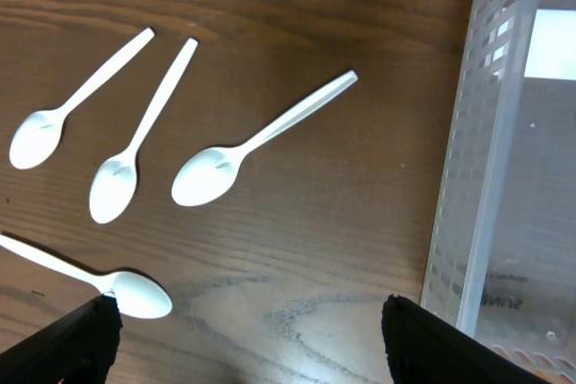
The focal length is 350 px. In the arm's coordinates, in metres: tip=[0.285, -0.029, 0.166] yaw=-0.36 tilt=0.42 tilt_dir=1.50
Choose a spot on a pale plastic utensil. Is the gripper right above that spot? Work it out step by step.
Pale plastic utensil: at (143, 300)
Where the gripper would land: (275, 224)
Error right in the picture ≈ -0.109 m
Error up in the picture ≈ -0.068 m
Picture right, in the arm's axes = (cos(yaw), sin(yaw)) = (cos(-0.36), sin(-0.36)) = (0.936, -0.352)
Picture up, in the arm's axes = (-sin(yaw), cos(yaw)) = (0.352, 0.936)
Move = error right × picture right + error up × picture up = -0.109 × (0.936, -0.352) + (-0.068) × (0.352, 0.936) = (-0.126, -0.025) m
Goal = tip + move = (0.285, -0.029) + (-0.126, -0.025) = (0.159, -0.054) m
Distance to move = √((-0.126)² + (-0.025)²) = 0.128 m
Lined up (within 0.02 m)? 0.128 ≥ 0.02, so no
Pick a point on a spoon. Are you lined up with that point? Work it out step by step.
Spoon: at (207, 175)
Where the gripper would land: (275, 224)
Error right in the picture ≈ -0.054 m
Error up in the picture ≈ 0.038 m
Picture right, in the arm's axes = (cos(yaw), sin(yaw)) = (cos(-0.36), sin(-0.36)) = (0.936, -0.352)
Picture up, in the arm's axes = (-sin(yaw), cos(yaw)) = (0.352, 0.936)
Move = error right × picture right + error up × picture up = -0.054 × (0.936, -0.352) + 0.038 × (0.352, 0.936) = (-0.037, 0.055) m
Goal = tip + move = (0.285, -0.029) + (-0.037, 0.055) = (0.248, 0.026) m
Distance to move = √((-0.037)² + 0.055²) = 0.066 m
Lined up (within 0.02 m)? 0.066 ≥ 0.02, so no
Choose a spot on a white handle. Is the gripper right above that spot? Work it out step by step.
White handle: at (136, 44)
Where the gripper would land: (275, 224)
Error right in the picture ≈ -0.113 m
Error up in the picture ≈ 0.142 m
Picture right, in the arm's axes = (cos(yaw), sin(yaw)) = (cos(-0.36), sin(-0.36)) = (0.936, -0.352)
Picture up, in the arm's axes = (-sin(yaw), cos(yaw)) = (0.352, 0.936)
Move = error right × picture right + error up × picture up = -0.113 × (0.936, -0.352) + 0.142 × (0.352, 0.936) = (-0.056, 0.173) m
Goal = tip + move = (0.285, -0.029) + (-0.056, 0.173) = (0.229, 0.144) m
Distance to move = √((-0.056)² + 0.173²) = 0.182 m
Lined up (within 0.02 m)? 0.182 ≥ 0.02, so no
